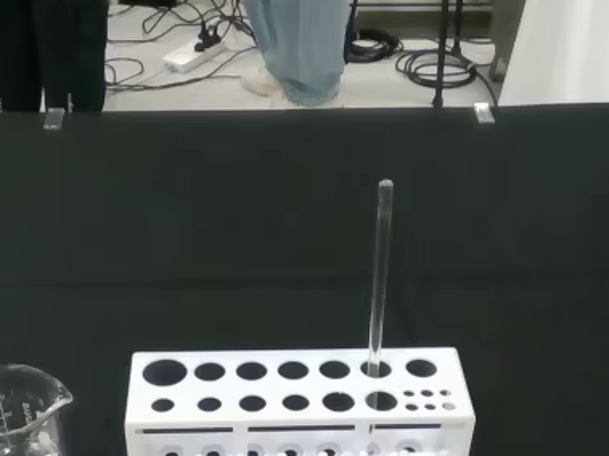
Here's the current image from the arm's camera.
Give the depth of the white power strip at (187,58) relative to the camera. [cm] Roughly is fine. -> 295 centimeters
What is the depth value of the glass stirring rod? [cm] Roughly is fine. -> 56 centimeters
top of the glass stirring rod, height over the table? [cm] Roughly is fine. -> 24 centimeters
